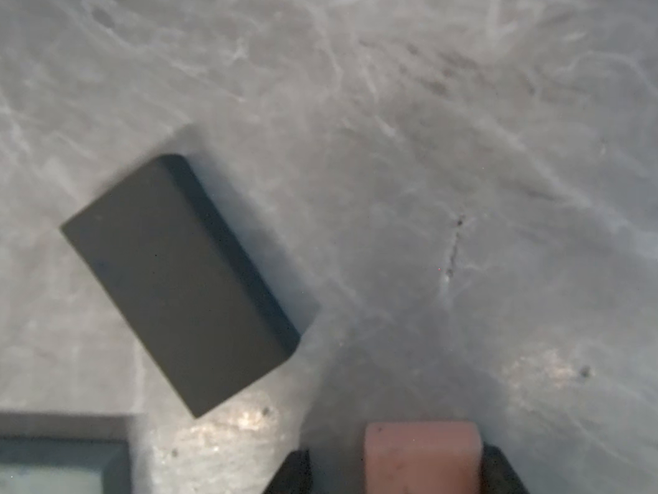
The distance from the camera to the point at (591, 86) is 7.9 cm.
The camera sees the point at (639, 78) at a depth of 7.7 cm.
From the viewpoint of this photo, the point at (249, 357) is 8.8 cm away.
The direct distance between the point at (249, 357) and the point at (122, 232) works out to 3.3 cm.
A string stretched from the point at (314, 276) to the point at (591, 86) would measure 7.0 cm.
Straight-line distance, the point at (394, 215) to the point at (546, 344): 4.4 cm.
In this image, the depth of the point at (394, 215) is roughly 8.9 cm.
